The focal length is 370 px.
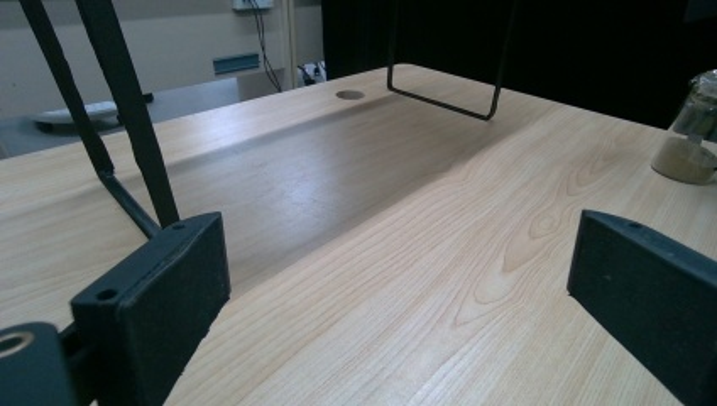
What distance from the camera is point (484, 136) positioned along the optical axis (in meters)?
0.590

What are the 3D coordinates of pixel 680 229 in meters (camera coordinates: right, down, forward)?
(0.347, 0.027, 0.393)

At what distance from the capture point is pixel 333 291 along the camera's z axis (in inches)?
11.96

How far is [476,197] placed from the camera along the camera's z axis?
436mm

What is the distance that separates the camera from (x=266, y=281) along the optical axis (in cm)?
31.1

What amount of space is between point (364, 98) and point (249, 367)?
586 mm

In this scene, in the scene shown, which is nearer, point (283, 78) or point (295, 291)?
point (295, 291)

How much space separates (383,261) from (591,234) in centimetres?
24.4

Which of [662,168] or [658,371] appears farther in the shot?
[662,168]

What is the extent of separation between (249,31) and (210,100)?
561 mm

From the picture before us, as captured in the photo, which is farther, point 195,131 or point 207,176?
point 195,131

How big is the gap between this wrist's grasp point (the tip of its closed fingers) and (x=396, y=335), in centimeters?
18.1

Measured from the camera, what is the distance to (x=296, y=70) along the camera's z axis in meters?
1.905

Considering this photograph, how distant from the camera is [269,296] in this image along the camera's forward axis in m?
0.297

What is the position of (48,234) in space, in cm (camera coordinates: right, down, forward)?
(-30.0, 2.9, 35.3)

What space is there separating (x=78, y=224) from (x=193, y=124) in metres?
0.270

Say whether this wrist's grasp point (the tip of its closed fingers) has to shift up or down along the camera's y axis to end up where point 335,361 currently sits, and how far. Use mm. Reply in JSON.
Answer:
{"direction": "down", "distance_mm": 100}

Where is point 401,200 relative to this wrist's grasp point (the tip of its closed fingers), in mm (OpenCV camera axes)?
(40, -11, 311)

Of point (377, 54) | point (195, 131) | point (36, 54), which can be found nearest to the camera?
point (195, 131)

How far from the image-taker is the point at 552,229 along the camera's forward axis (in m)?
0.387

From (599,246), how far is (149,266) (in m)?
0.107

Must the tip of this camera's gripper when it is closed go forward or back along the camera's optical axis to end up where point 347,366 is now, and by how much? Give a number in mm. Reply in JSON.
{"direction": "forward", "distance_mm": 135}

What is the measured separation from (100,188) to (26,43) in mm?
1212

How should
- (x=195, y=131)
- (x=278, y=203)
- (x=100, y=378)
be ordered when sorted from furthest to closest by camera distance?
1. (x=195, y=131)
2. (x=278, y=203)
3. (x=100, y=378)

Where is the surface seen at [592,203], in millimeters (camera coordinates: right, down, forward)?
(276, 0, 432)

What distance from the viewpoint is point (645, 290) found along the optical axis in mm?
86

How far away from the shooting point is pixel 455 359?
0.255 metres
